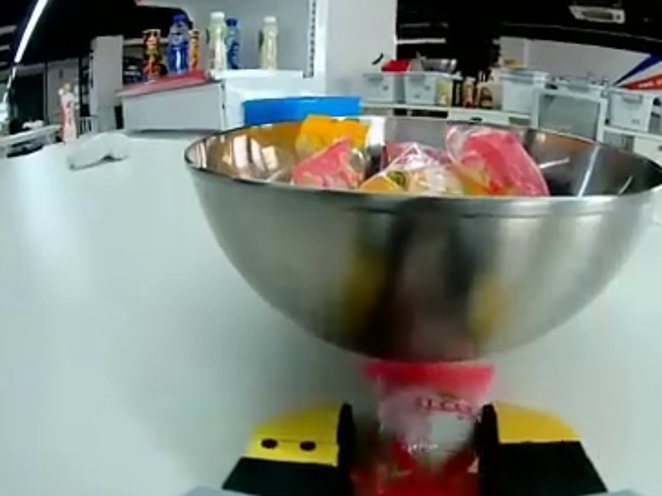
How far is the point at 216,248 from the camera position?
0.907 ft

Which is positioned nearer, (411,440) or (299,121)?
(411,440)

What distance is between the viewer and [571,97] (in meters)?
1.71

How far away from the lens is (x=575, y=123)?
1764 mm

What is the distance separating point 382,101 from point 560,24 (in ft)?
17.43

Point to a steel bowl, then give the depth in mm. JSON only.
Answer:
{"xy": [425, 247], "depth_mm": 75}

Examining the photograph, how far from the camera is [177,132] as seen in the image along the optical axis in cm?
110.8

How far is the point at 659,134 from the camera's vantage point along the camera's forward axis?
4.906 feet

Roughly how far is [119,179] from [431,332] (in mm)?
575

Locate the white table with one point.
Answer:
(79, 310)

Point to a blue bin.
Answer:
(294, 112)

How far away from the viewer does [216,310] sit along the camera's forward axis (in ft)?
0.66

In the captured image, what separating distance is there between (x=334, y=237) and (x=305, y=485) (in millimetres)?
52

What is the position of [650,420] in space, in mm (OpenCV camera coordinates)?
(117, 71, 99)

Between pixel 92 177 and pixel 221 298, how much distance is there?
509mm

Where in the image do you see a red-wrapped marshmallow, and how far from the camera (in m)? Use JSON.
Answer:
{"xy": [422, 442], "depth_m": 0.091}

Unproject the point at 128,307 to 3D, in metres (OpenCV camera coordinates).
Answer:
(-0.120, 0.036, 0.203)

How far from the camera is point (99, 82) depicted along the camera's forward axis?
621.8 cm

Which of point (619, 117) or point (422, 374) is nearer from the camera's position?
point (422, 374)

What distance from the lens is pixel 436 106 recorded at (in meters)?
2.33

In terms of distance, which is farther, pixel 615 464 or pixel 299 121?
pixel 299 121
